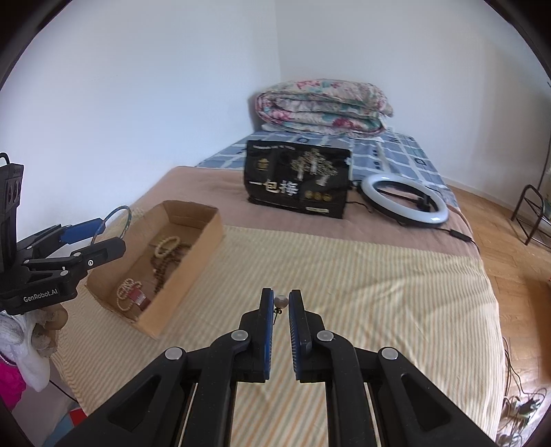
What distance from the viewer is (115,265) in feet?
1.054

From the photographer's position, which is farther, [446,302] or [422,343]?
[446,302]

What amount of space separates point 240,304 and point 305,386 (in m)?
0.149

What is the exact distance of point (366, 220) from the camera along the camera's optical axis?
43.3 cm

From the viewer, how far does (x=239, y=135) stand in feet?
3.453

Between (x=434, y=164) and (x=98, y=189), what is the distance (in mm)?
1957

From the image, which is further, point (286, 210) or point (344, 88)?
point (344, 88)

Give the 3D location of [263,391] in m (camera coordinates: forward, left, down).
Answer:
(0.204, 0.015, 0.180)

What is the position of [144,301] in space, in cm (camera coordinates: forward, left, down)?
(23.8, 18.0, 8.4)

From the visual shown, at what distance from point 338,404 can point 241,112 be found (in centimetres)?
121.9

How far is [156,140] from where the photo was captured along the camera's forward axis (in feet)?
1.941

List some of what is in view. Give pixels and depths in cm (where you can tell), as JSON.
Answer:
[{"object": "small pearl earring", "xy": [281, 302], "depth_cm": 11.7}, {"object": "bangle", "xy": [116, 220]}, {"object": "box", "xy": [193, 261], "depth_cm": 31.8}]

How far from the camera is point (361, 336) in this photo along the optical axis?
245 mm

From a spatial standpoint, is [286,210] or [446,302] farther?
[286,210]

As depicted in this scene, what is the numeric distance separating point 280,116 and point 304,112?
133mm

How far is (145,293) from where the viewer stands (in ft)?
1.010

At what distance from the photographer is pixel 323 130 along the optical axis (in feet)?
3.363

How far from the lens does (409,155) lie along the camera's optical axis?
0.848m
